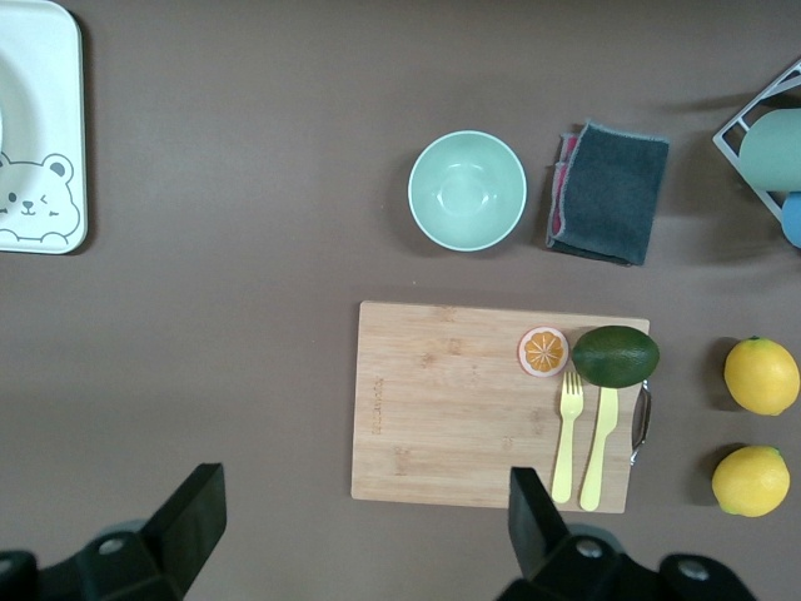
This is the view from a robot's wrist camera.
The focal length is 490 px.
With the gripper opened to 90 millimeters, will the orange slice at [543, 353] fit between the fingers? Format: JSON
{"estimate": true}
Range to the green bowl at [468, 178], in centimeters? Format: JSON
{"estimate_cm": 52.5}
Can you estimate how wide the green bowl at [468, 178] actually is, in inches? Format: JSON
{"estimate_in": 4.7}
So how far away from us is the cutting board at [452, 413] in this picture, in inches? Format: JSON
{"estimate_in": 22.1}
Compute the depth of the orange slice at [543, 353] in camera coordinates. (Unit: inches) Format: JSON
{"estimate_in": 21.5}
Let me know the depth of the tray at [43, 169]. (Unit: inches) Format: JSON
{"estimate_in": 21.3}
